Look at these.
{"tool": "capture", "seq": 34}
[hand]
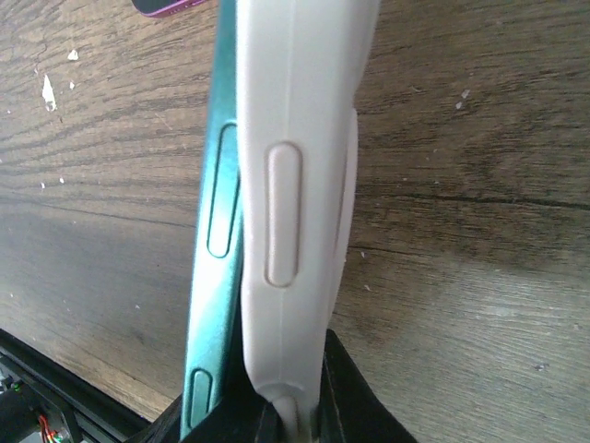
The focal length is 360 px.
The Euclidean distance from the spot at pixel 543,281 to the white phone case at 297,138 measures 9.7 cm.
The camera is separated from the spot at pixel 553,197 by 9.5 cm.
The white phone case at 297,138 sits 4.2 cm from the camera.
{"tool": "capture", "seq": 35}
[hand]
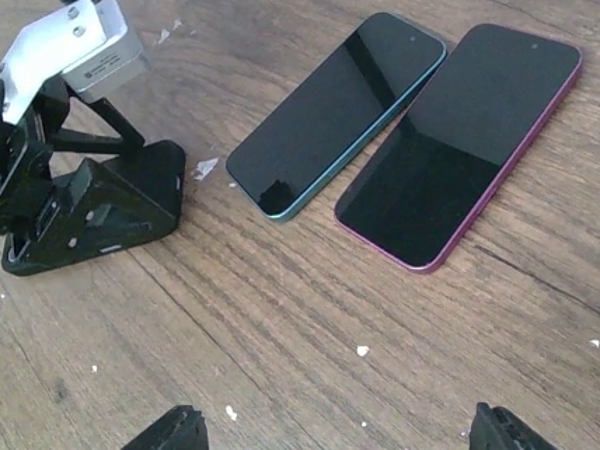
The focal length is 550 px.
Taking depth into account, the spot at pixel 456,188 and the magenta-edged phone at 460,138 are 3.1 cm apart.
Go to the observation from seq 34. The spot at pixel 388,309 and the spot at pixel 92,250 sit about 21.5 cm from each other.
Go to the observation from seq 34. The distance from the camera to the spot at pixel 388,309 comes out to 13.4 cm.
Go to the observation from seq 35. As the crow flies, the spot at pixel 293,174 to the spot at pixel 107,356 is 16.1 cm.
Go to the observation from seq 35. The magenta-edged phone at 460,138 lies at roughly 28.8 cm from the camera.
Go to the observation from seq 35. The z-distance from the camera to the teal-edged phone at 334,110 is 33.8 cm.
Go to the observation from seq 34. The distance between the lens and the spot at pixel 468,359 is 12.2 cm.
